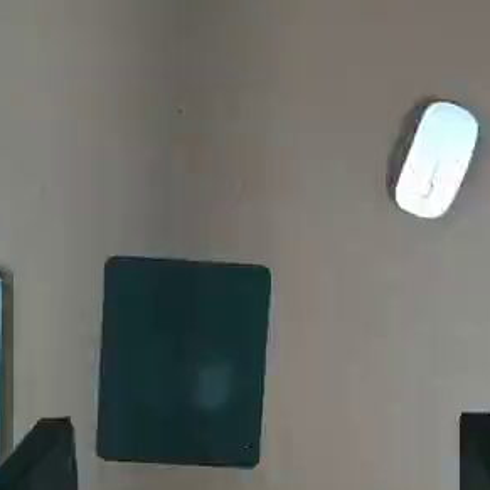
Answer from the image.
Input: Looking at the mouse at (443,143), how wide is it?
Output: 6.3 cm.
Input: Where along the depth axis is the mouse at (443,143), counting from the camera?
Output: 62.1 cm.
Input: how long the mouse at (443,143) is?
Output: 11.3 cm.
